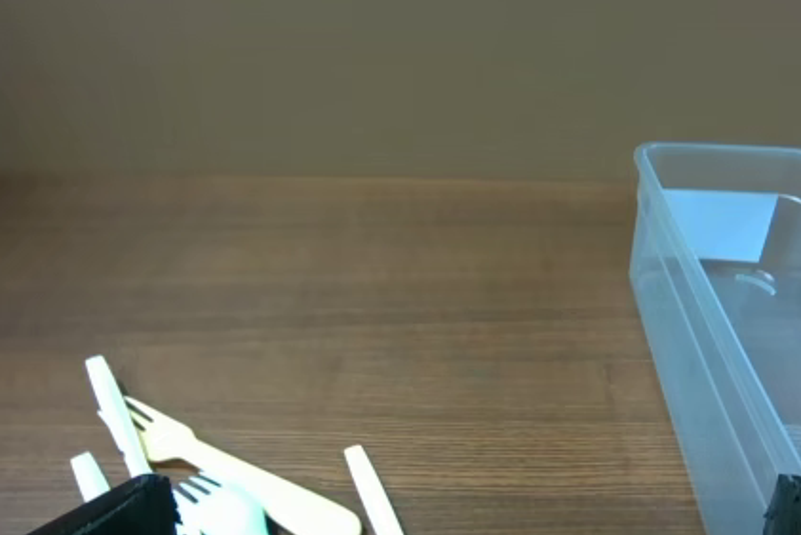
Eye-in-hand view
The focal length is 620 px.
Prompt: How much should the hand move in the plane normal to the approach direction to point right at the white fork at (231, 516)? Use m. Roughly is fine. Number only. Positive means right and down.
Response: -0.11, 0.13

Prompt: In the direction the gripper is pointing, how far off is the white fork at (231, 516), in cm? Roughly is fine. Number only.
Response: 12

